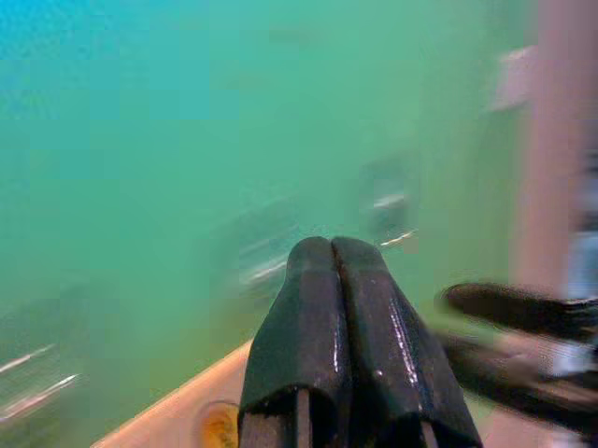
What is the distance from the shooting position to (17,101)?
0.128 metres

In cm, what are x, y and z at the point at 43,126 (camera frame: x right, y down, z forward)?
(-9.1, -3.4, 13.3)

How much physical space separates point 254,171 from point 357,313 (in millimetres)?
132

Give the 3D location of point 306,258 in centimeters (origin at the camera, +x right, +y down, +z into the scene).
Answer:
(0.1, 0.7, 8.2)

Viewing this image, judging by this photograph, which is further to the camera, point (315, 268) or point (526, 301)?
point (526, 301)

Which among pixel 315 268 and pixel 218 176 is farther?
pixel 218 176

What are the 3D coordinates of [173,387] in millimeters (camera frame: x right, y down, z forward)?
(-59, 75, 173)

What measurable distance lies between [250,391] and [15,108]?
129mm

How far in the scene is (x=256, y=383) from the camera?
0.202 feet

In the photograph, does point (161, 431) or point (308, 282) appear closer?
point (308, 282)

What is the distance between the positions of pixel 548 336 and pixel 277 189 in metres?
0.144

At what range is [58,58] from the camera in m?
0.134

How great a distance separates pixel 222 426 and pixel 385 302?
0.163 meters

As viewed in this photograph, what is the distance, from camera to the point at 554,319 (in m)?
0.170

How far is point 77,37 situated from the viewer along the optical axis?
0.136 m

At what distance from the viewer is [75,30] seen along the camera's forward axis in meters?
0.136

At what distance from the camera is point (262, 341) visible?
0.066 meters

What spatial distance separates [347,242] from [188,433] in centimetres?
14.7

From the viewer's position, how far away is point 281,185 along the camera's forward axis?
0.198 metres

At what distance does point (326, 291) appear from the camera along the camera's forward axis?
7.0 cm

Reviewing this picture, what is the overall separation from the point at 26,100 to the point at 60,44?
0.023m
